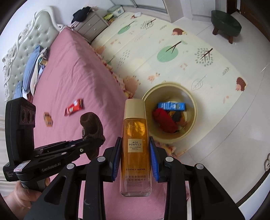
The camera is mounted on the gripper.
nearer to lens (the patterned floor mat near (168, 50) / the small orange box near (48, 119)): small orange box
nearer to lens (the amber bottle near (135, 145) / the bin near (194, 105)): amber bottle
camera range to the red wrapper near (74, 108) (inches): 13
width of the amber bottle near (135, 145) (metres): 0.03
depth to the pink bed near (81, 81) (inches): 15
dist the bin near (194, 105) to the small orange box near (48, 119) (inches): 29
